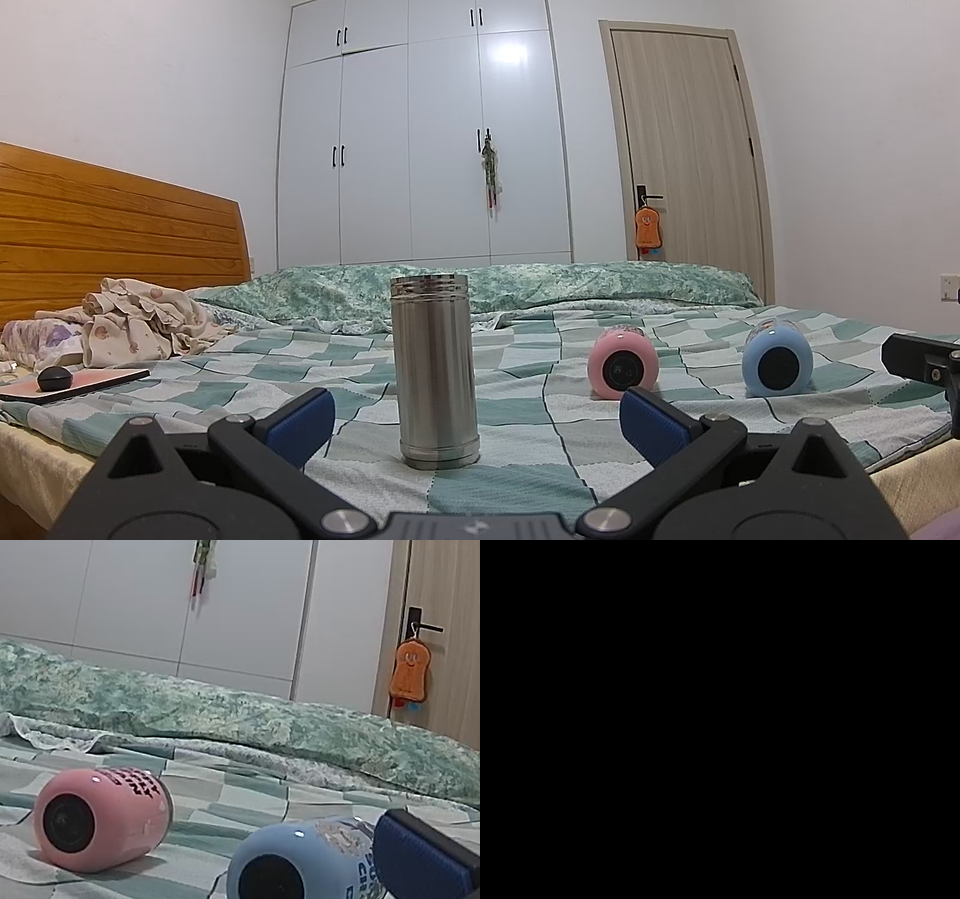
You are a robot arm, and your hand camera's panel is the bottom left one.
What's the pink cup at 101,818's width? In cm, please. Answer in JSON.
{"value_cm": 8.0}
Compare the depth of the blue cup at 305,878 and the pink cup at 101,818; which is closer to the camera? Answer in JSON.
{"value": "blue cup"}
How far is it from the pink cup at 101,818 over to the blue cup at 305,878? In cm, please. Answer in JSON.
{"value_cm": 16.9}
